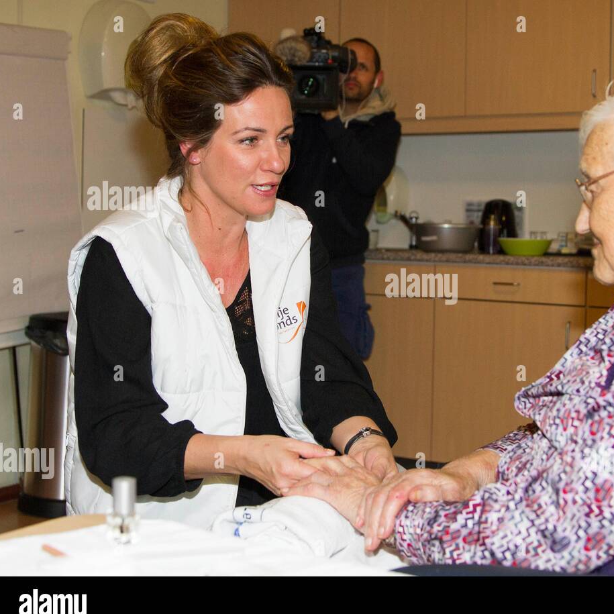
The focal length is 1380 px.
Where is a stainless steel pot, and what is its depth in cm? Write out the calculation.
Pixel: (439, 235)
Edges: (394, 215), (476, 241)
Size in the image = √((476 − 394)² + (241 − 215)²) = 86 px
Actual size ≈ 29.7 cm
Depth = focal length × actual size ÷ size in the image = 1380 × 29.7 ÷ 86 = 476.6 cm
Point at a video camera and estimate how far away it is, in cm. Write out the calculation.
Pixel: (315, 69)
Edges: (305, 29), (325, 110)
Size in the image = √((325 − 305)² + (110 − 29)²) = 83 px
Actual size ≈ 26.5 cm
Depth = focal length × actual size ÷ size in the image = 1380 × 26.5 ÷ 83 = 440.6 cm
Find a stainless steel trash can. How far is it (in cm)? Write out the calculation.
Pixel: (46, 416)
Edges: (43, 516), (49, 313)
Size in the image = √((49 − 43)² + (516 − 313)²) = 203 px
Actual size ≈ 60.6 cm
Depth = focal length × actual size ÷ size in the image = 1380 × 60.6 ÷ 203 = 412.0 cm
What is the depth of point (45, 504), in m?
4.172
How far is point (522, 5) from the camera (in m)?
4.684
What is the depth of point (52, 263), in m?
4.239
